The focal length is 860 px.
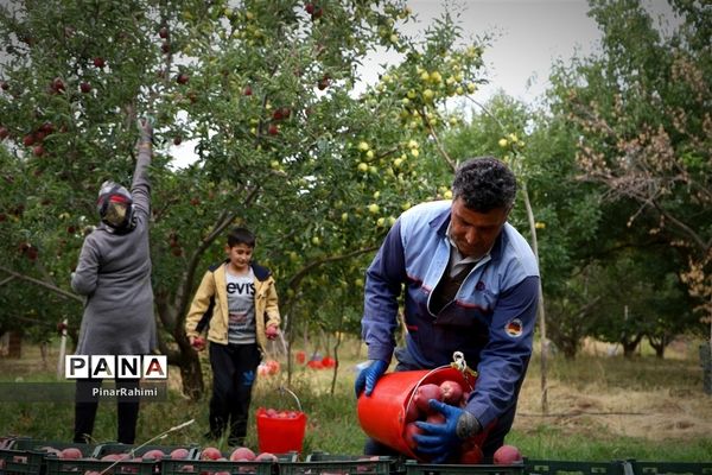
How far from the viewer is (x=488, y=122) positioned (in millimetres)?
14984

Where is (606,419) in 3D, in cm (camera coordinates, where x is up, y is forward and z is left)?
(-193, 916, -266)

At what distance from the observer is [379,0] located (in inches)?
302

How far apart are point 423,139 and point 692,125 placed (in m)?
5.38

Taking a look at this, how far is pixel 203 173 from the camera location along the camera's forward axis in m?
6.48

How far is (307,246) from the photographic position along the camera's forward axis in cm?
707

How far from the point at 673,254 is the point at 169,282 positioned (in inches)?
426

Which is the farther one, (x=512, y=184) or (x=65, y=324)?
(x=65, y=324)

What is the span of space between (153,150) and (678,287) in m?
12.7

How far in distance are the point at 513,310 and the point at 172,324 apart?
17.9ft

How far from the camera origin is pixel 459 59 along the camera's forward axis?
781cm

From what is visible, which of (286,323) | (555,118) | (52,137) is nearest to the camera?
(52,137)

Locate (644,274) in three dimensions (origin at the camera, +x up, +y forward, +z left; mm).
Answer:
(-717, 16547, -5542)

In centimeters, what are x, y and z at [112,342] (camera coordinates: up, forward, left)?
(-63, 517, 146)

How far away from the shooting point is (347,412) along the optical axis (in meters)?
8.19

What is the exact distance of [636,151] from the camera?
11602 millimetres

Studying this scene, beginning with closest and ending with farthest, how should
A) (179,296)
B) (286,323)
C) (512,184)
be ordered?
1. (512,184)
2. (179,296)
3. (286,323)

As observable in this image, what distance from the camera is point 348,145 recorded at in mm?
6719

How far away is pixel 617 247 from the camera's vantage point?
52.6 ft

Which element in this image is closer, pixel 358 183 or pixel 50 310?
pixel 358 183

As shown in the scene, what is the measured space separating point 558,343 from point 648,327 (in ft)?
7.46

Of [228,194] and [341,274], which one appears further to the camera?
[341,274]

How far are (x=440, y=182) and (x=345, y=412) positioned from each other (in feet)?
7.87
